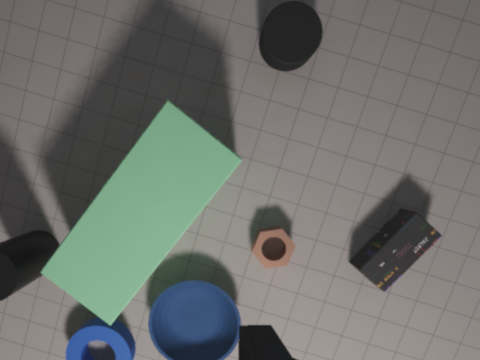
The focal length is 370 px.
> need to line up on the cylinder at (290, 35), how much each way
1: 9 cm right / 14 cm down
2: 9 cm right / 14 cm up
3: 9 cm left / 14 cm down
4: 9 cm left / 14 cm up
2
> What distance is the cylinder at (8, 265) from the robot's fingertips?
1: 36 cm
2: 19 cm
2
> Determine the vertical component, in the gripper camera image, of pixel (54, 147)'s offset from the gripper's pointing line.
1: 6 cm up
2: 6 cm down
1
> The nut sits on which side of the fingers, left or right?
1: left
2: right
2
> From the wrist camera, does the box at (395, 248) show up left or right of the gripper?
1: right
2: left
1
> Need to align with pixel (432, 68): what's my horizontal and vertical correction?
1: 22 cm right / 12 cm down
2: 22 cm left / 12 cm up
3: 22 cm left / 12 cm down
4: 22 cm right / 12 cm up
4
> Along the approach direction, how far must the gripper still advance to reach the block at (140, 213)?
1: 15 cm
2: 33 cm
1
